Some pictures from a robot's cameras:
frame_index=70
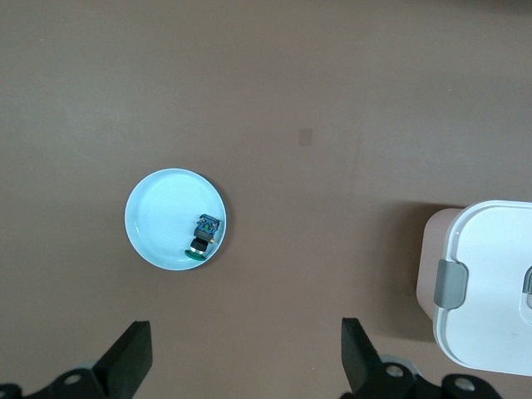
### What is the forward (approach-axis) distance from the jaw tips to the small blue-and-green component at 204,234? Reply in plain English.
Around 401 millimeters to go.

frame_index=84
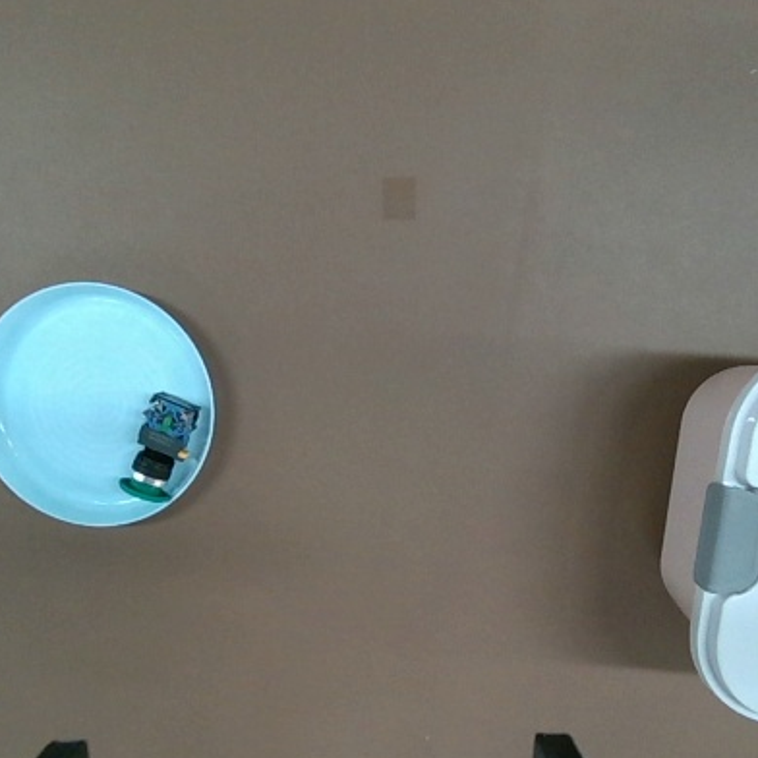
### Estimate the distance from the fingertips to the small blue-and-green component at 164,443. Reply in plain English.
I'd put it at 422 millimeters.

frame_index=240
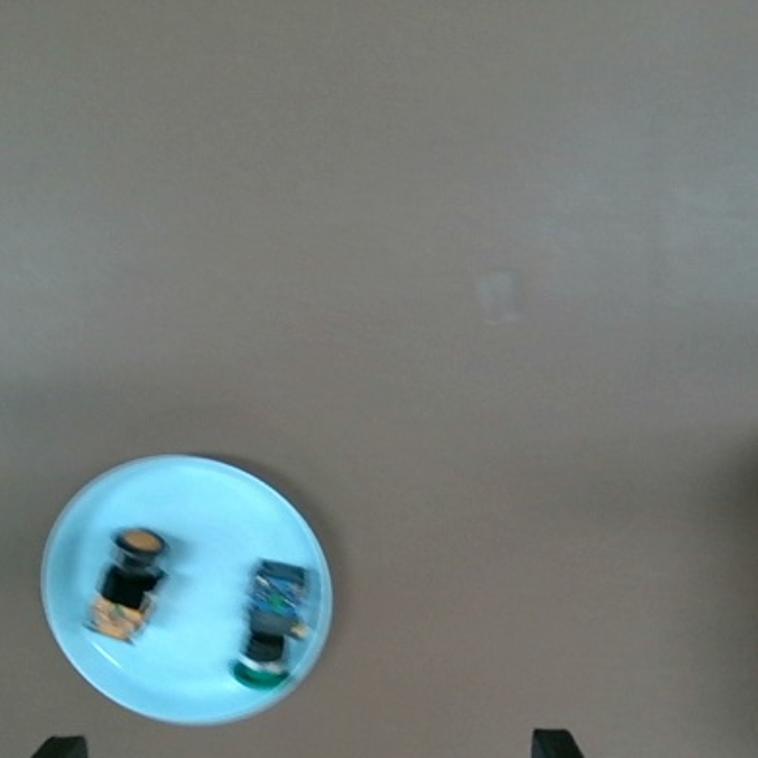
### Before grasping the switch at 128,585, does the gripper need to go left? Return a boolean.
true

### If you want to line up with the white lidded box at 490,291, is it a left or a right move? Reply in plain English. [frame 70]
Right, as far as I can tell.

